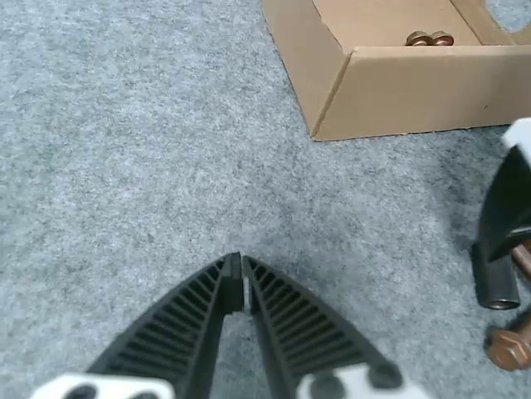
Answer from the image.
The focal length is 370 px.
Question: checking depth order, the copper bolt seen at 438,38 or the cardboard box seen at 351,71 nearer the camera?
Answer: The cardboard box

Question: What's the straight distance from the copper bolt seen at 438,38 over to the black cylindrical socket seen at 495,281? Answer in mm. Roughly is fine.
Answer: About 187 mm

